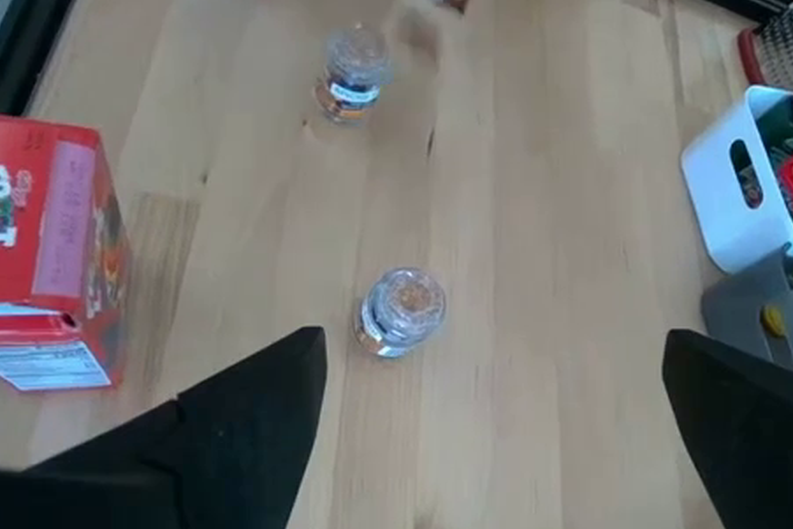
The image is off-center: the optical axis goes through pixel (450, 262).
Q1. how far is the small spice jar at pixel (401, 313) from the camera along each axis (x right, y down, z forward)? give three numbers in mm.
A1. (-23, 29, 292)

